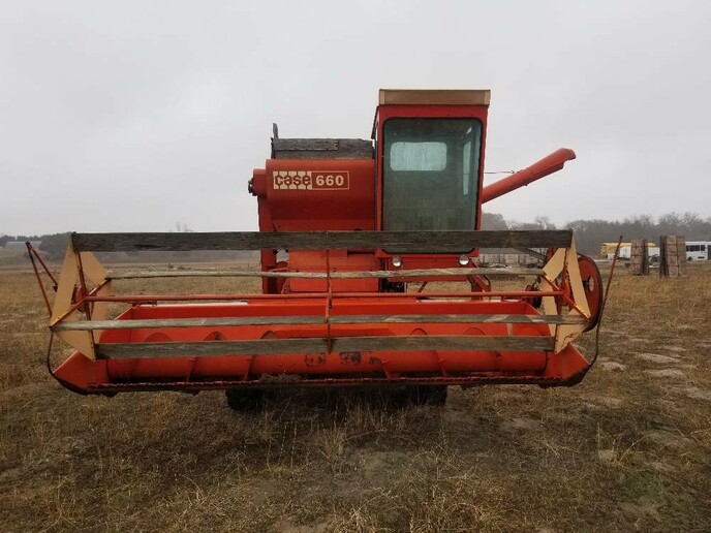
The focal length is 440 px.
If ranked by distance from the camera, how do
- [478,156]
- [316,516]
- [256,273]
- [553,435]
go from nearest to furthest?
[316,516]
[256,273]
[553,435]
[478,156]

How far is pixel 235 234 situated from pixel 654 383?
469cm

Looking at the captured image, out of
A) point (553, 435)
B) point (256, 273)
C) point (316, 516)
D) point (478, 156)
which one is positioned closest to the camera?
point (316, 516)

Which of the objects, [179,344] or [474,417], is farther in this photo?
[474,417]

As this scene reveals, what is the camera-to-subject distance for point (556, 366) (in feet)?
10.4

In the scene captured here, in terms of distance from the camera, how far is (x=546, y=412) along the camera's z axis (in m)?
3.96

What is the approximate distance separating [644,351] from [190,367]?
610 centimetres

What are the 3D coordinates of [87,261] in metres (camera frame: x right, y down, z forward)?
(-1.81, -0.03, 3.00)

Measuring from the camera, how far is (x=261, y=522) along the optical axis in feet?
7.79

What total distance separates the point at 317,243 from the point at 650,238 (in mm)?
86112

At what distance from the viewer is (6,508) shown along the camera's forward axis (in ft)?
8.43

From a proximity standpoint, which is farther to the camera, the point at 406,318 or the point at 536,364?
the point at 536,364

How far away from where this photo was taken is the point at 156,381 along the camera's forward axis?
10.5 feet

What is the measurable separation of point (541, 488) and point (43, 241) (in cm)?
7898

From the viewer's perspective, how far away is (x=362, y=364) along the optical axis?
3.29m

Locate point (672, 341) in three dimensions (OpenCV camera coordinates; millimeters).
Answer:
(4880, 1154, 6840)

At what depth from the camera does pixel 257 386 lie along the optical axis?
3.10 m

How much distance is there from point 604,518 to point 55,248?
73.0 meters

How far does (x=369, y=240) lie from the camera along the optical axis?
2697 mm

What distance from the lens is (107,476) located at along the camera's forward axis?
2.89 metres

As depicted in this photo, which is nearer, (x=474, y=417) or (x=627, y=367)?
(x=474, y=417)

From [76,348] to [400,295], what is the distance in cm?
228

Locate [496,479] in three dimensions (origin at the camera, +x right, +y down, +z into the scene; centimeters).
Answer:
(88, 133, 276)
